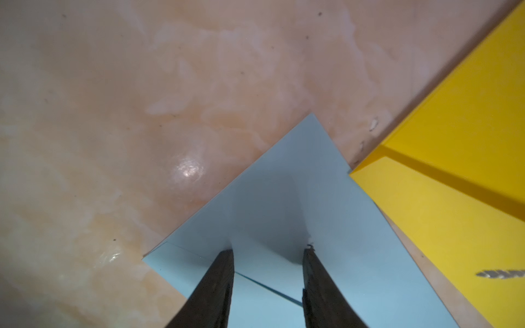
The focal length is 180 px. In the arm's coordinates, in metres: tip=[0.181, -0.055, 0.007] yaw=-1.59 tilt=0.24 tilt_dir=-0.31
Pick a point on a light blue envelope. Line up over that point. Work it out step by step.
Light blue envelope: at (294, 202)
Going straight down, the gripper lands at: (264, 259)
Offset right in the picture ≈ 0.014 m
Offset up in the picture ≈ 0.030 m
Picture right, in the arm's axes = (cos(yaw), sin(yaw)) = (cos(-1.59), sin(-1.59)) = (-0.019, -1.000)
Picture up, in the arm's axes = (-sin(yaw), cos(yaw)) = (1.000, -0.019)
Move = offset right × picture right + offset up × picture up = 0.014 × (-0.019, -1.000) + 0.030 × (1.000, -0.019) = (0.030, -0.015) m
New position = tip + move = (0.181, -0.055) + (0.030, -0.015) = (0.211, -0.070) m
Length of the move = √(0.030² + (-0.015)²) = 0.034 m
Lined up before the move (within 0.02 m)? 0.034 ≥ 0.02, so no
